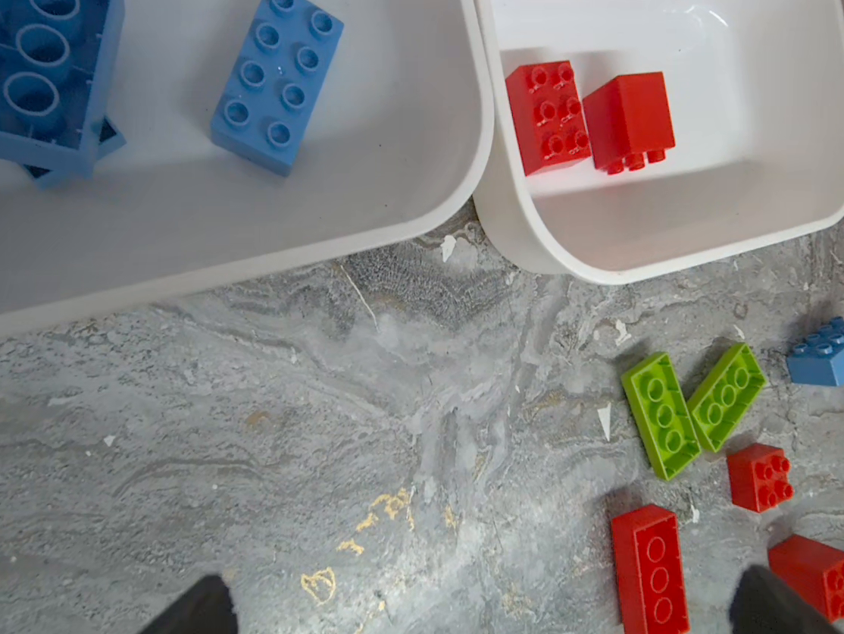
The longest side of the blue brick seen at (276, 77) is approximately 0.066 meters.
